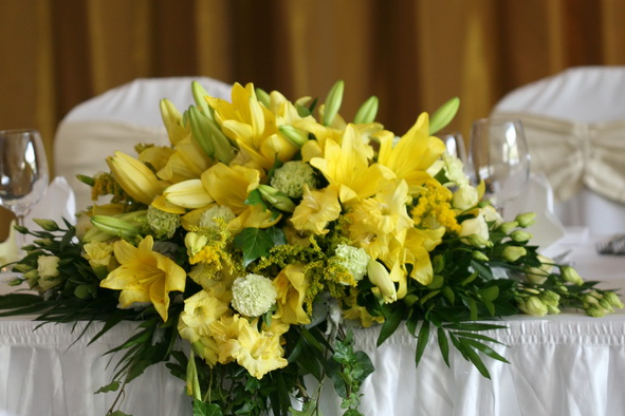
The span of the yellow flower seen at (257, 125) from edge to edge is 0.14 metres.
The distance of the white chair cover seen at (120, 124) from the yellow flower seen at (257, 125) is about 1.56 metres.
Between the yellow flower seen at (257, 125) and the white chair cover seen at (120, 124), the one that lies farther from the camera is the white chair cover.
